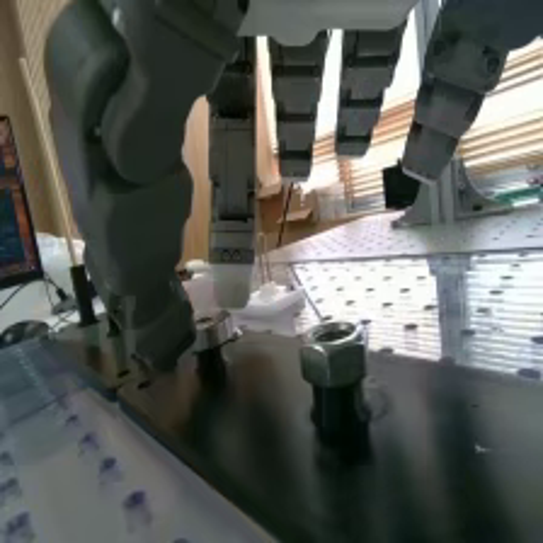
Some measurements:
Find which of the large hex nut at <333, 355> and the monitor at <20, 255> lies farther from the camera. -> The monitor
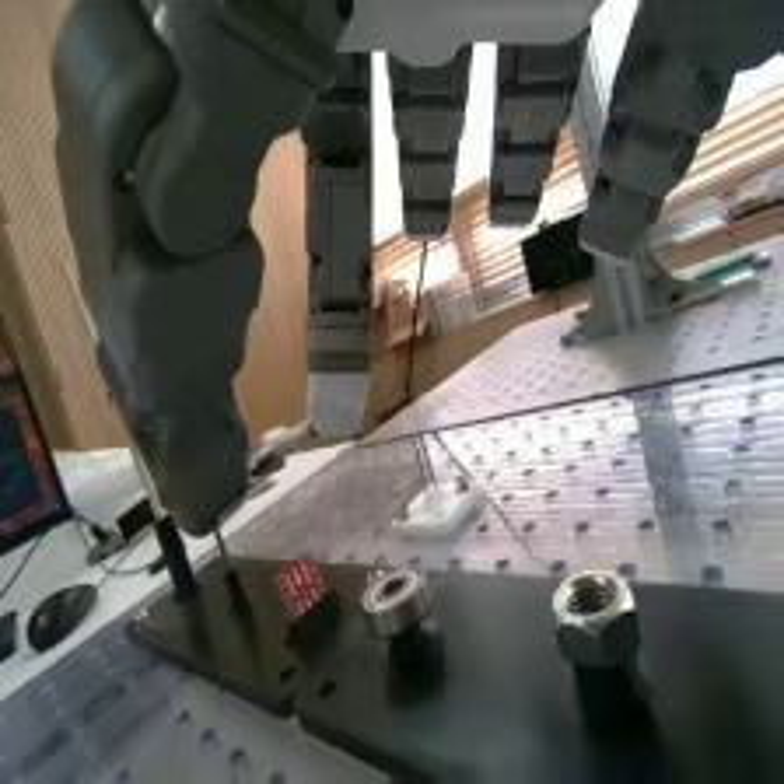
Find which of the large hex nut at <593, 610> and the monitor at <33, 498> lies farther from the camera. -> The monitor
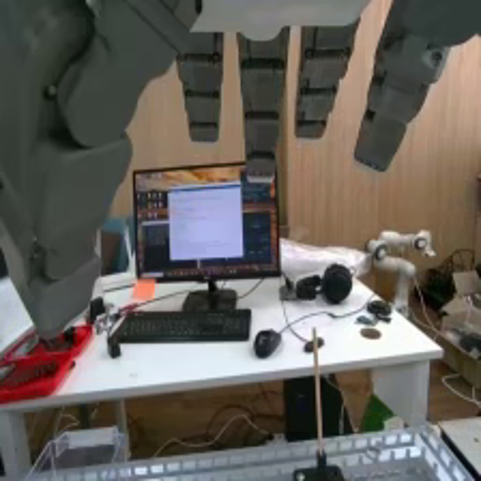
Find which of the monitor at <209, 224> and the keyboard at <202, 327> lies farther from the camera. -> The monitor
